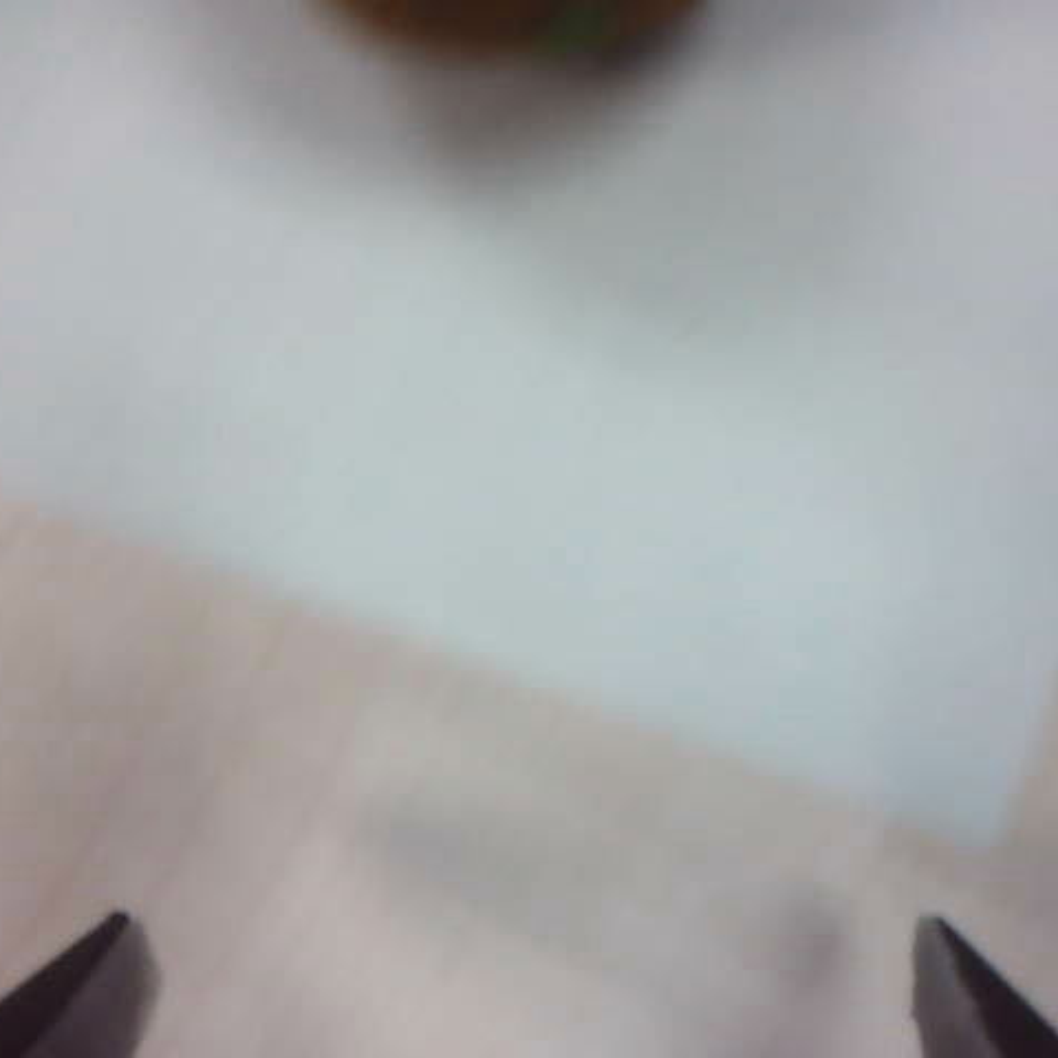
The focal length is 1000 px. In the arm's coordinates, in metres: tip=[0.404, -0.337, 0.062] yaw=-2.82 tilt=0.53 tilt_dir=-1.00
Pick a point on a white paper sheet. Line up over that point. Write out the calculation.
White paper sheet: pixel (706, 386)
Going straight down, the gripper lands at: (570, 851)
Gap right in the picture: about 0.014 m
Gap up in the picture: about 0.055 m
Picture right, in the arm's axes = (cos(yaw), sin(yaw)) = (cos(-2.82), sin(-2.82)) = (-0.949, -0.316)
Picture up, in the arm's axes = (-sin(yaw), cos(yaw)) = (0.316, -0.949)
Move = gap right * picture right + gap up * picture up = 0.014 * (-0.949, -0.316) + 0.055 * (0.316, -0.949) = (0.004, -0.057) m
Goal = tip + move = (0.404, -0.337) + (0.004, -0.057) = (0.408, -0.394) m
Distance to move = sqrt(0.004^2 + (-0.057)^2) = 0.057 m
Lined up already (within 0.02 m)? 0.057 >= 0.02, so no
